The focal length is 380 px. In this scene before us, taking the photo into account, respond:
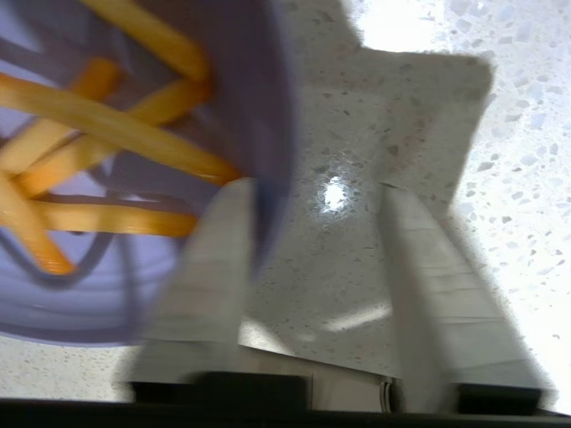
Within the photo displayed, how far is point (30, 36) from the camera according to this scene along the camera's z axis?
4.41 inches

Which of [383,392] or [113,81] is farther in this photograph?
[383,392]

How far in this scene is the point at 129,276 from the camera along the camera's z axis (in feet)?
0.507

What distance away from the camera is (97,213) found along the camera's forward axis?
136mm

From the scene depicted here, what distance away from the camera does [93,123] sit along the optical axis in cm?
11.2

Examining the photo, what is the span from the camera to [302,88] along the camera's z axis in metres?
0.118

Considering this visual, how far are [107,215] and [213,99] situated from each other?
0.057 m

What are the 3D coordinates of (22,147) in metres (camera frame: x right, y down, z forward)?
(-0.087, -0.022, 0.125)

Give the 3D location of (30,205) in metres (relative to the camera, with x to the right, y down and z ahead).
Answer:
(-0.091, -0.003, 0.134)

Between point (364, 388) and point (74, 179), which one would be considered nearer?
point (74, 179)

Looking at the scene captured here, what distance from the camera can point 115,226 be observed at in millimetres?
136

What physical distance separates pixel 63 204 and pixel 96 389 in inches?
6.36

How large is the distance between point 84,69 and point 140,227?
0.054m

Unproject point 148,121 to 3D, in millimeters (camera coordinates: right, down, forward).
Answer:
(-42, -28, 117)

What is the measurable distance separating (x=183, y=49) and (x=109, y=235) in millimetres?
79

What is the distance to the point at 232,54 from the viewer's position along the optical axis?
0.111 metres

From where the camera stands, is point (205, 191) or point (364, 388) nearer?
point (205, 191)

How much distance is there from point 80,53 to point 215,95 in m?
0.042

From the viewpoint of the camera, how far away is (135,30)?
10.7cm

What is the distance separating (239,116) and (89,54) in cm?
4.8

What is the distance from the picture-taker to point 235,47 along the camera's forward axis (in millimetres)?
110
